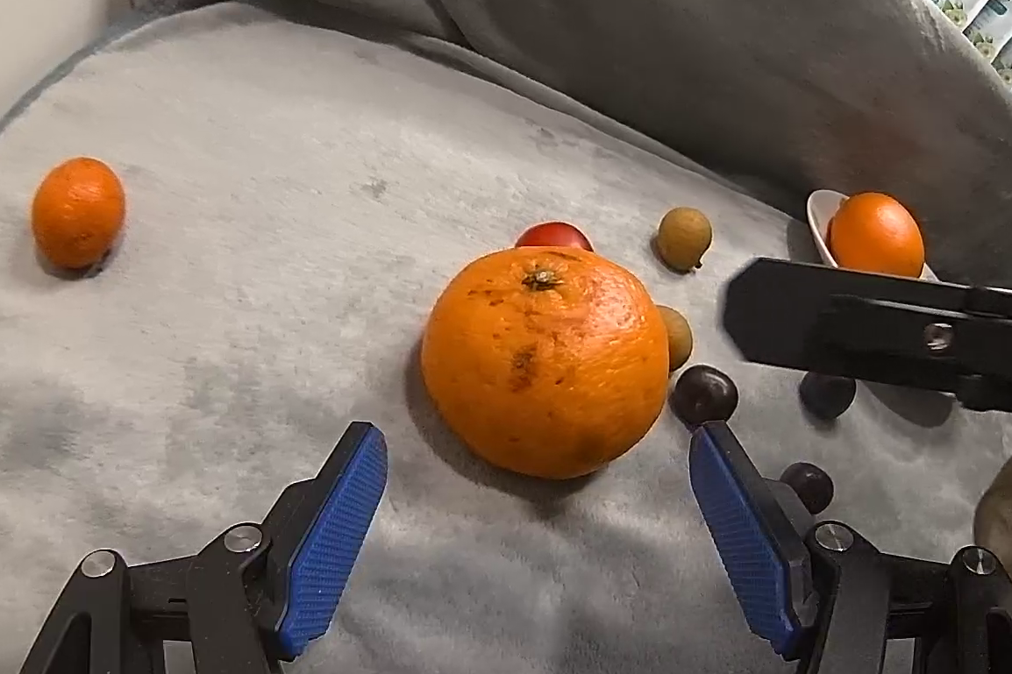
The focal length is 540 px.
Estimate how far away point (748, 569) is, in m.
0.078
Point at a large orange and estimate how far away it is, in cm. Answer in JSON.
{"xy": [546, 362], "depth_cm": 13.2}
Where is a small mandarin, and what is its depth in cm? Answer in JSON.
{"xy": [78, 213], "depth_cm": 12.1}
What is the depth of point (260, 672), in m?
0.047
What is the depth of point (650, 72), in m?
0.304
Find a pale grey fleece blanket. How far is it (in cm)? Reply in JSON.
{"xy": [216, 320], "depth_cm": 14.4}
